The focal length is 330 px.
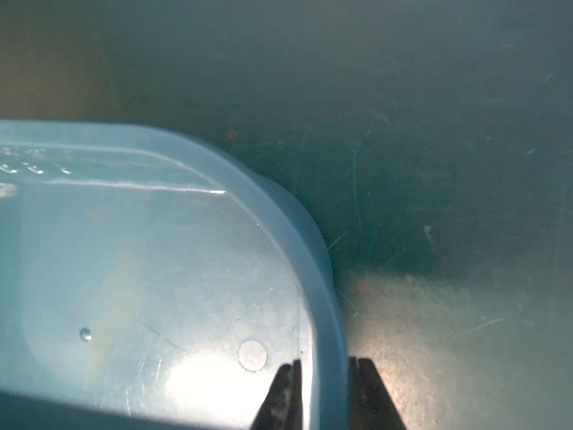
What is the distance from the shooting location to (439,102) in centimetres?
11.4

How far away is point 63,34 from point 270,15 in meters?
0.09

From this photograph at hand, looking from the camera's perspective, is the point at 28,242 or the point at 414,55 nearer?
the point at 414,55

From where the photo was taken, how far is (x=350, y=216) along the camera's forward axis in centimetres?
12.6

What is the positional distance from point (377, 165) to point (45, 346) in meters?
0.17

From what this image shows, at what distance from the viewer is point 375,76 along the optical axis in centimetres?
11.9

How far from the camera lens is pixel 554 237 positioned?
0.359ft

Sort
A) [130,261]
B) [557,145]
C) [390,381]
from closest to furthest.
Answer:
1. [557,145]
2. [390,381]
3. [130,261]

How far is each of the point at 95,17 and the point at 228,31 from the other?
0.06 metres

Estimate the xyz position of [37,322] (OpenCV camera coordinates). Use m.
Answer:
(-0.116, 0.047, 0.170)

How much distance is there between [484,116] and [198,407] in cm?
16.0

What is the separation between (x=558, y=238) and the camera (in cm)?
10.9

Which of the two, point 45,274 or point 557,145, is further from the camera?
point 45,274

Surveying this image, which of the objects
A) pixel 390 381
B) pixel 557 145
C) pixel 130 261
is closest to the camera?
pixel 557 145

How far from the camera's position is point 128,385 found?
0.526ft

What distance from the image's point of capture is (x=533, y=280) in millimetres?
112

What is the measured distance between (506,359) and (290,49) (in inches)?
5.35

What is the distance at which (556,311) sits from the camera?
0.366ft

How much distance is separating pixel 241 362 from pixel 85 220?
0.09 metres

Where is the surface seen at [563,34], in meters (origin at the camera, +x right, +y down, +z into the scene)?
(0.095, -0.058, 0.102)

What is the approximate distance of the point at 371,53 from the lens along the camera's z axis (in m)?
0.12

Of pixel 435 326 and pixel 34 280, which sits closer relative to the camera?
pixel 435 326

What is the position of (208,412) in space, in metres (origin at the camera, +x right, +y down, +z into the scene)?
(-0.033, 0.079, 0.150)
